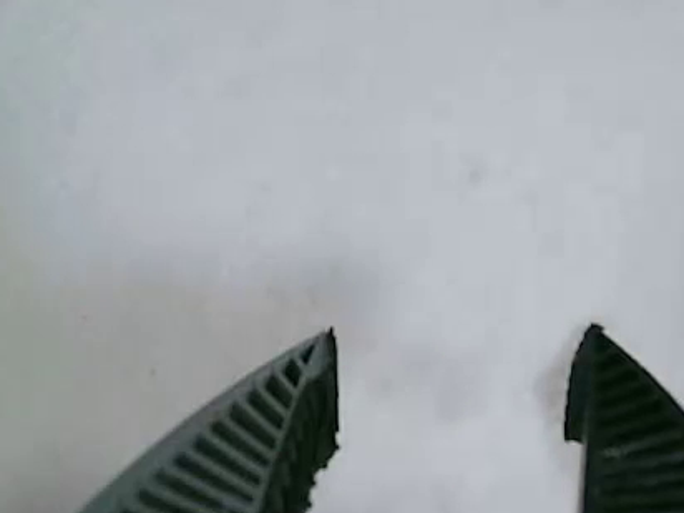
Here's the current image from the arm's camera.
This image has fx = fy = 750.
(1) For this image, determine the depth of point (460, 322).
(1) 7.7 inches
(2) 13.5 inches
(3) 42.1 inches
(4) 23.8 inches
Solution: (1) 7.7 inches
(2) I want to know how far point (493, 185) is from the camera.
(1) 3.9 inches
(2) 18.0 inches
(3) 1.8 inches
(4) 8.4 inches
Solution: (4) 8.4 inches
(3) Is point (344, 512) farther from the camera than point (249, 224), or is it the other way around?
(1) point (344, 512)
(2) point (249, 224)
Solution: (2) point (249, 224)
(4) Is point (556, 278) located more distant from the camera compared to point (508, 58)?
(1) No
(2) Yes
Solution: (1) No
(5) If you measured straight from point (508, 58) to point (556, 278) with a ruler, what would you get?
(1) 4.2 inches
(2) 3.0 inches
(3) 6.0 inches
Solution: (2) 3.0 inches
(6) Could you estimate how far point (34, 346) is from the camera?
(1) 4.2 inches
(2) 7.4 inches
(3) 13.0 inches
(4) 2.4 inches
Solution: (2) 7.4 inches
(7) How far do you reckon point (344, 512) is from point (460, 322)?
(1) 2.1 inches
(2) 0.6 inches
(3) 3.9 inches
(4) 1.2 inches
Solution: (1) 2.1 inches
